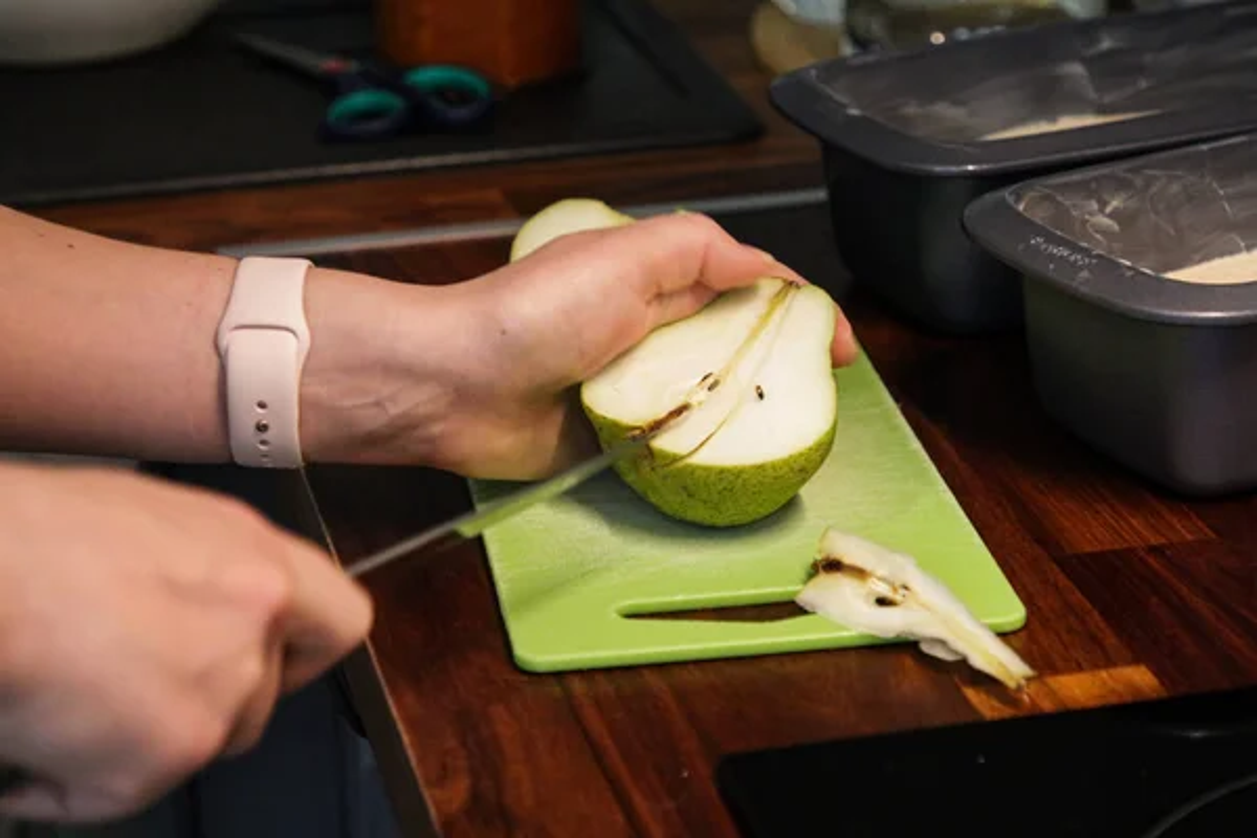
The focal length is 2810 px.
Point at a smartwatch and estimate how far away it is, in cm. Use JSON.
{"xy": [265, 361], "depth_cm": 79.7}
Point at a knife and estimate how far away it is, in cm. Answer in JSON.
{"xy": [499, 510], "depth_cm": 76.5}
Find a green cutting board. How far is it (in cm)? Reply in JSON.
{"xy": [748, 564], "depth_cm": 78.4}
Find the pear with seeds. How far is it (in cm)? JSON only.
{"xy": [717, 394], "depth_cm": 80.1}
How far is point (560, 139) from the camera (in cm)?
103.5
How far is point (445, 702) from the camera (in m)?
0.738
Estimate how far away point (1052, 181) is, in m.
0.841
